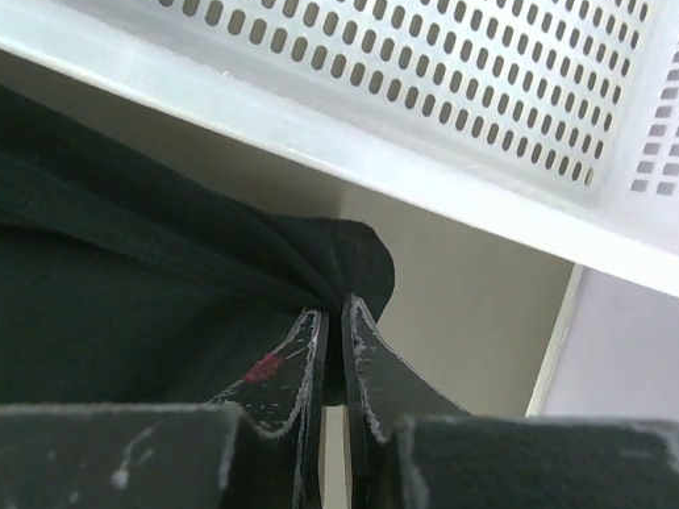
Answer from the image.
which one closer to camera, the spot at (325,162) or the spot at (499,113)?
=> spot at (325,162)
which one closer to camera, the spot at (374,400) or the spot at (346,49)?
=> spot at (374,400)
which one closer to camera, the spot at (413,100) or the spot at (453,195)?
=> spot at (453,195)
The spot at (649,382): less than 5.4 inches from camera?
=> No.
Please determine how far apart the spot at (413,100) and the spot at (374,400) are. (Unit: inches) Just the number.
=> 7.6
